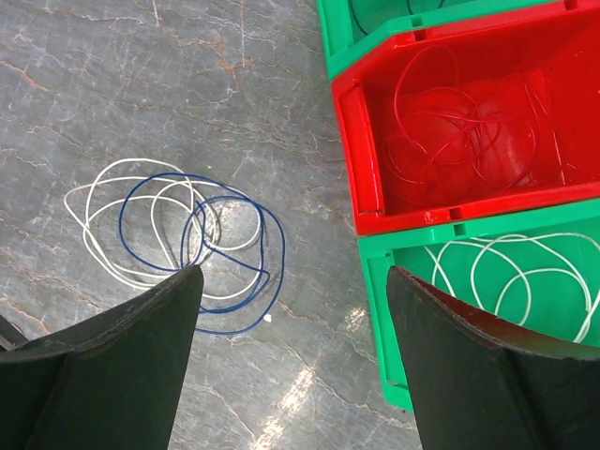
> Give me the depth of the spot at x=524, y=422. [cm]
Along the camera's viewing axis, the spot at x=524, y=422 is 6.2 cm out.
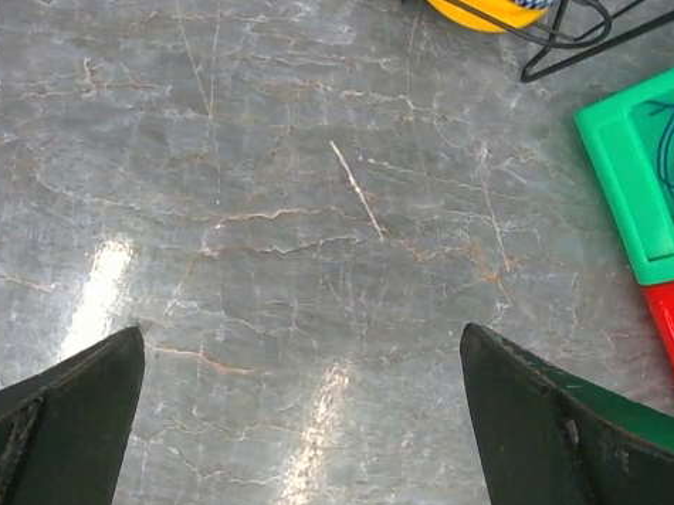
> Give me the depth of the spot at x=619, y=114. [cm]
Along the camera's viewing axis, the spot at x=619, y=114 is 34.3 cm out.
